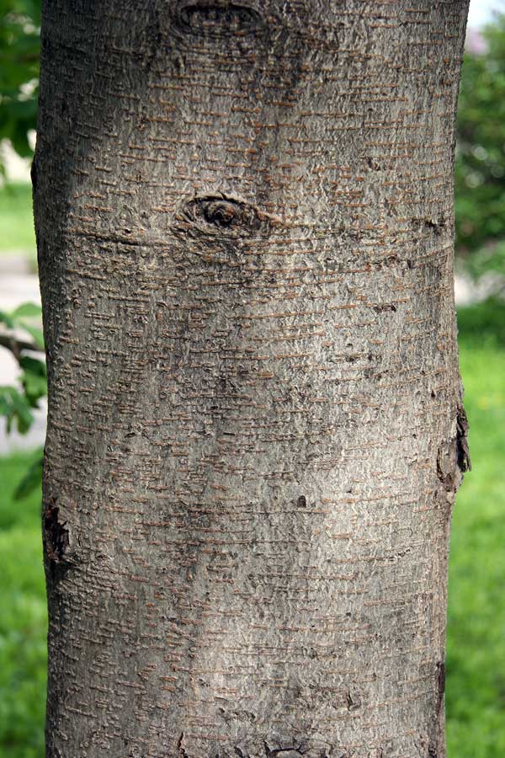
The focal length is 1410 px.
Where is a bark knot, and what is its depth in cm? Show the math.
Location: (222, 217)
Endpoints: (177, 215), (273, 221)
Span in the image = √((273 − 177)² + (221 − 215)²) = 96 px
True span ≈ 6.2 cm
Distance = focal length × true span ÷ span in the image = 1410 × 6.2 ÷ 96 = 91.1 cm
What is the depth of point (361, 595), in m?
0.94
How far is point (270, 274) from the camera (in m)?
0.91
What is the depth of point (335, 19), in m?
0.88
